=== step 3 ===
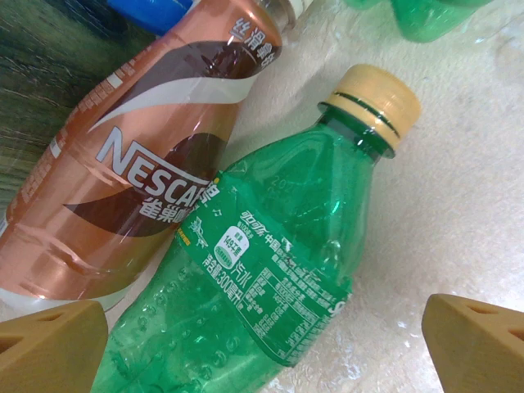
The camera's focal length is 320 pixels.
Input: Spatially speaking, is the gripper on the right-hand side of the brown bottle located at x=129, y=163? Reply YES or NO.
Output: YES
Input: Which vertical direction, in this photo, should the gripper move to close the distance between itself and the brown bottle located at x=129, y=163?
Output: up
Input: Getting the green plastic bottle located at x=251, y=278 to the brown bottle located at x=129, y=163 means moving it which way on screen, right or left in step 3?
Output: left
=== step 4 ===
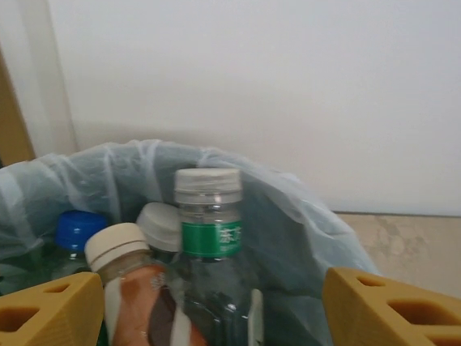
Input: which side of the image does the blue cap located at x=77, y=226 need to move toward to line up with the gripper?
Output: right
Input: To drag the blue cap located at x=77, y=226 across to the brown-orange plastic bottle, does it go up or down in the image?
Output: down
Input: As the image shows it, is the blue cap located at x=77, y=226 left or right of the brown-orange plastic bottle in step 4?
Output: left
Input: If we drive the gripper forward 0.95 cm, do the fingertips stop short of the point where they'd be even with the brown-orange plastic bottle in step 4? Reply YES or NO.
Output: YES
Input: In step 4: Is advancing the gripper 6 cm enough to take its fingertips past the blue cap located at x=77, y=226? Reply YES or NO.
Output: NO
